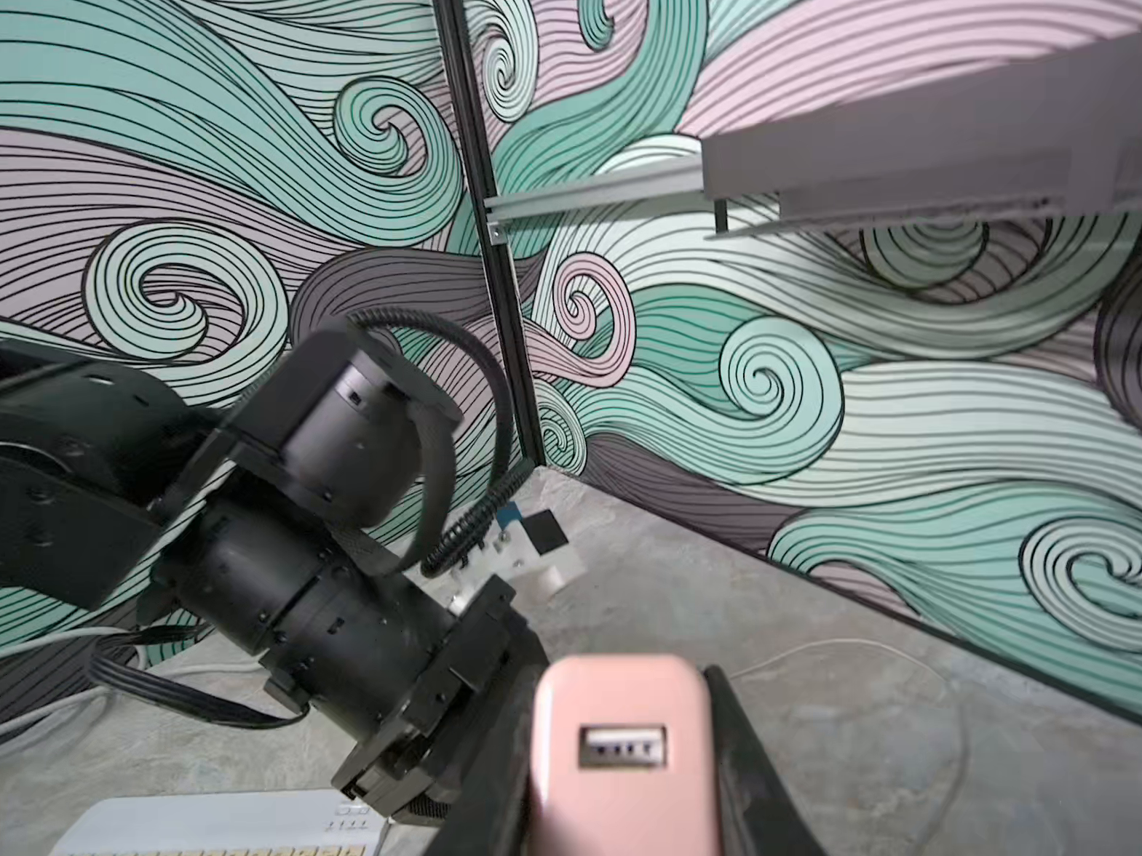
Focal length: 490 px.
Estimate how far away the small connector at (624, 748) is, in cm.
7.4
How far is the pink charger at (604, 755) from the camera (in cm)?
7.2
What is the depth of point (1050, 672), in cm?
40.5
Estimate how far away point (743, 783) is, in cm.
6.6
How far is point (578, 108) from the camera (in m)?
0.592
